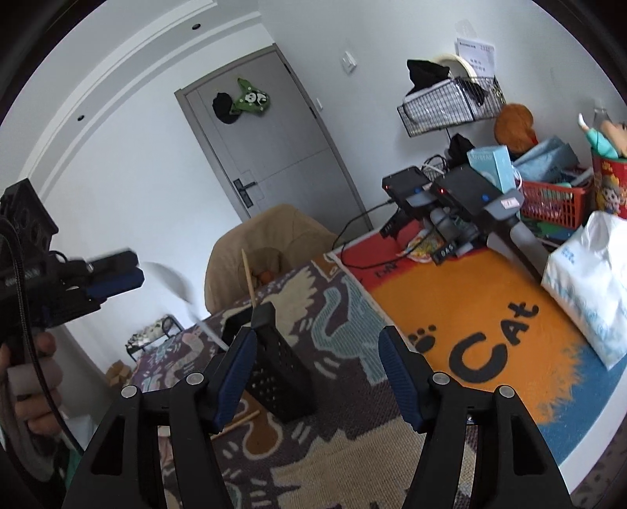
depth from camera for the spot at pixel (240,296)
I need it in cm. about 82.7 cm
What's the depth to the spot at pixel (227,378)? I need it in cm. about 7.8 cm
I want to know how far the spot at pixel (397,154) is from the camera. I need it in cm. about 92.8 cm
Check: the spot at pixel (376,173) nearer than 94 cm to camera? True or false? false
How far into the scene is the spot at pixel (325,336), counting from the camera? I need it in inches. about 13.6 in
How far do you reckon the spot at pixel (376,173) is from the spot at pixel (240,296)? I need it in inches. about 38.5 in
